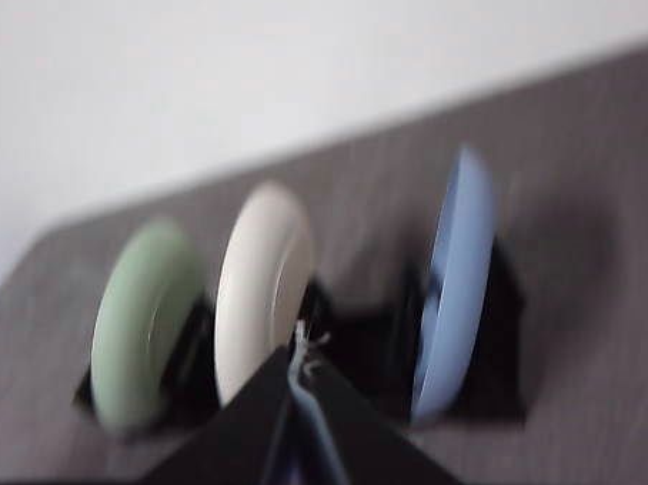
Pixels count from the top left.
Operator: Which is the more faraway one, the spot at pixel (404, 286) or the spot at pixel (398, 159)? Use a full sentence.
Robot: Ranking the spot at pixel (404, 286) and the spot at pixel (398, 159) by depth, the farther comes out as the spot at pixel (398, 159).
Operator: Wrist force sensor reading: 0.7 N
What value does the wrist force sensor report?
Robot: The wrist force sensor reports 0.7 N.
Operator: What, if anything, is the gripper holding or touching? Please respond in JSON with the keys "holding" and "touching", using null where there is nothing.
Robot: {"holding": null, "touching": null}
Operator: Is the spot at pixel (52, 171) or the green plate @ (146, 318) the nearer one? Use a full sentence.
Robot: Measured from the camera, the closer of the spot at pixel (52, 171) and the green plate @ (146, 318) is the green plate @ (146, 318).
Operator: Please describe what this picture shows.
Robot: A blurry close view shows green, off-white and blue plates standing upright in a black rack on a grey surface, with dark gripper fingers at the bottom edge and a pale background above.
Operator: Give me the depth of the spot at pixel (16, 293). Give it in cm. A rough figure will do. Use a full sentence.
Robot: Measured from the camera, the spot at pixel (16, 293) is 100 cm away.
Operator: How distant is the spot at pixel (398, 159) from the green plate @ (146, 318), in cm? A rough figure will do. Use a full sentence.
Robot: The green plate @ (146, 318) and the spot at pixel (398, 159) sit about 36 cm from each other.
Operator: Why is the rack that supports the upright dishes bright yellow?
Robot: The rack is black, not bright yellow.
